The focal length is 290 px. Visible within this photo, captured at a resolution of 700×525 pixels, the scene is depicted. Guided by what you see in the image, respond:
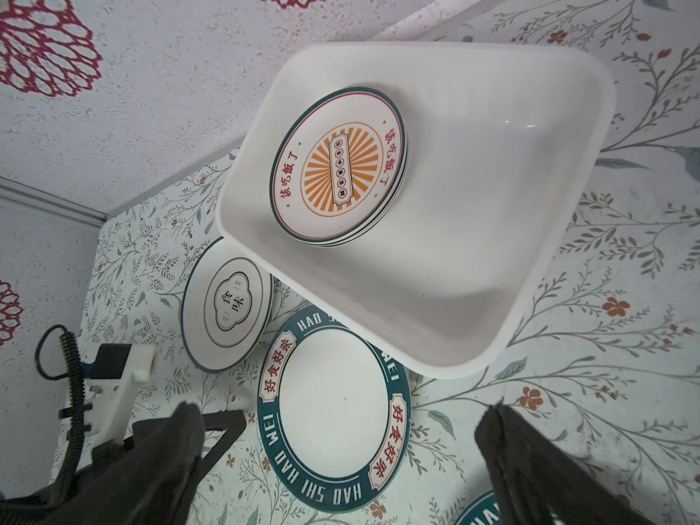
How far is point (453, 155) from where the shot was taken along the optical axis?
308 millimetres

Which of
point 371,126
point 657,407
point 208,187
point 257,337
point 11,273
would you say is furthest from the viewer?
point 11,273

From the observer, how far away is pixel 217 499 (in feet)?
1.169

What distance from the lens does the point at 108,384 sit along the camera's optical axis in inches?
9.98

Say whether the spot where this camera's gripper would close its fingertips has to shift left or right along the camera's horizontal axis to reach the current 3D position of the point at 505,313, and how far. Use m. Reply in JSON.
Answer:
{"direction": "right", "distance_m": 0.106}

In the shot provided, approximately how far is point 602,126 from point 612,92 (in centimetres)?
2.5

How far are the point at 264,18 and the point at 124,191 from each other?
0.522 meters

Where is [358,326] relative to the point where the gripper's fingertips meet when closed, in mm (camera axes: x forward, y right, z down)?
(141, 7, -2)

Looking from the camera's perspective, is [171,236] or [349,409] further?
[171,236]

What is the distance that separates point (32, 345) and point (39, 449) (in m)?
0.194

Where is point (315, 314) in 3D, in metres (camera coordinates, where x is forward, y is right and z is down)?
(0.345, -0.041, 0.056)

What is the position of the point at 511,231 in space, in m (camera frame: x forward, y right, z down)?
(0.267, 0.147, -0.027)

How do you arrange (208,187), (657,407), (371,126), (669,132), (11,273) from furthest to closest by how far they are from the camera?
(11,273) → (208,187) → (371,126) → (669,132) → (657,407)

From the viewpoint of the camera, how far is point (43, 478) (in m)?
0.587

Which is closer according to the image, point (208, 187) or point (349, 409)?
point (349, 409)

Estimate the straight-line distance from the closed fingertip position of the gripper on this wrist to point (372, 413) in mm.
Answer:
216

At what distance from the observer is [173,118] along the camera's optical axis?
502 millimetres

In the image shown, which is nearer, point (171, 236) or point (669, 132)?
point (669, 132)

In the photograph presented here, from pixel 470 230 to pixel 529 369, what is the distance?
0.400 ft

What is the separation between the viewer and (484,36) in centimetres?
32.7

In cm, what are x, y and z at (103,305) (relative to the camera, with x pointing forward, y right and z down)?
(60.5, -51.2, 8.2)

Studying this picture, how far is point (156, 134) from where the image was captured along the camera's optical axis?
52.9cm

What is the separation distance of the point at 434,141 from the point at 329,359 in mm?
252

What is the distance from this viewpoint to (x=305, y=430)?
1.052ft

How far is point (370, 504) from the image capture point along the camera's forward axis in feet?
0.901

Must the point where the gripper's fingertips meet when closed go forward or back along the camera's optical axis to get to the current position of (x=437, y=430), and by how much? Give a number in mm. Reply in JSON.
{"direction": "forward", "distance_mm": 165}

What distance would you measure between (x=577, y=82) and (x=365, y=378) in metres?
0.294
